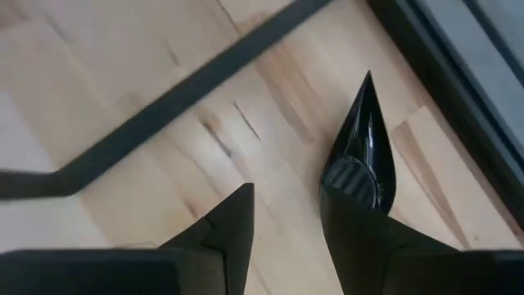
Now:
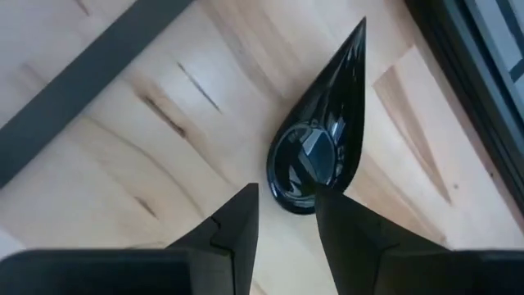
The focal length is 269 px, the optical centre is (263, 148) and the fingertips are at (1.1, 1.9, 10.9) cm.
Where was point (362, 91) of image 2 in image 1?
[385, 134]
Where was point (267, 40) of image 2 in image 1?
[303, 94]
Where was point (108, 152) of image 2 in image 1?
[172, 164]
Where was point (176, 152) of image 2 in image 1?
[222, 169]
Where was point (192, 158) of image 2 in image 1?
[234, 175]
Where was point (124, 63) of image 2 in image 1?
[195, 99]
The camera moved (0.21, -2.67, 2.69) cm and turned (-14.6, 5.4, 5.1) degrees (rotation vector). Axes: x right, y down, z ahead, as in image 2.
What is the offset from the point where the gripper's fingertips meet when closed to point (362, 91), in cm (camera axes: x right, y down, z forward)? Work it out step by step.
Match in image 1: (385, 134)
Lens distortion: small
With the camera's turn undone = (385, 134) rotated by (14.6, -5.4, -5.1) degrees = (356, 55)
Parallax in y = 55 - 91 = -36 px
Pixels from centre = 55 - 148 = -93 px
Depth = (focal length · move down - pixels from centre · move ahead) / parallax = (269 · (-2.67) - (-93) · 2.69) / (-36) = (-718.23 - (-250.17)) / (-36) = -468.06 / (-36) = 13.0 cm
Right of the camera = (x - centre x) · depth / focal length = (362 - 263) · 13.0 / 269 = 4.8 cm
Down from the camera = (y - centre y) · depth / focal length = (91 - 148) · 13.0 / 269 = -2.8 cm
From the fingertips = (right, down, depth) - fingertips = (4.8, -2.8, 13.0) - (1.1, 1.9, 10.9) = (3.7, -4.7, 2.1) cm
Between the fingers? no
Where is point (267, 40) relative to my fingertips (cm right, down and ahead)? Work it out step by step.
Match in image 1: (303, 94)
Lens distortion: small
With the camera's turn undone = (303, 94) rotated by (14.6, -5.4, -5.1) degrees = (271, 15)
Parallax in y = 15 - 40 = -25 px
Pixels from centre = 15 - 148 = -133 px
Depth = (focal length · move down - pixels from centre · move ahead) / parallax = (269 · (-2.67) - (-133) · 2.69) / (-25) = (-718.23 - (-357.77)) / (-25) = -360.46 / (-25) = 14.4 cm
Right of the camera = (x - centre x) · depth / focal length = (267 - 263) · 14.4 / 269 = 0.2 cm
Down from the camera = (y - centre y) · depth / focal length = (40 - 148) · 14.4 / 269 = -5.8 cm
From the fingertips = (right, down, depth) - fingertips = (0.2, -5.8, 14.4) - (1.1, 1.9, 10.9) = (-0.9, -7.7, 3.5) cm
Between the fingers? no
